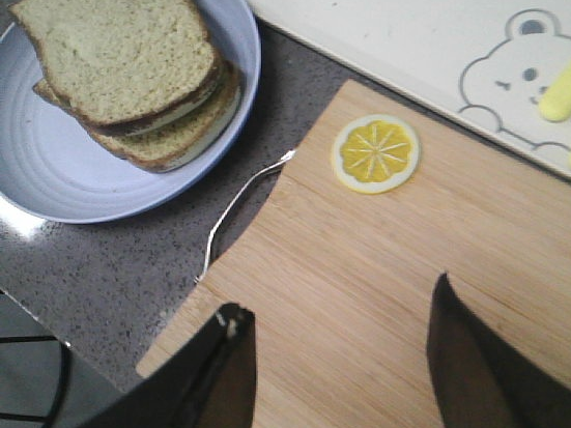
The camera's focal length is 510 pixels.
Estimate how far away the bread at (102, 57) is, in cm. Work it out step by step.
Actual span ≈ 10.8 cm
Opposite edges: (50, 84), (197, 9)
Span in the image = sqrt((197 - 50)^2 + (84 - 9)^2) = 165 px
Distance = focal length * actual span / span in the image = 510 * 10.8 / 165 = 33.4 cm
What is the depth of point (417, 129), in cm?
33.9
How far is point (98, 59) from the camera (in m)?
0.34
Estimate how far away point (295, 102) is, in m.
0.38
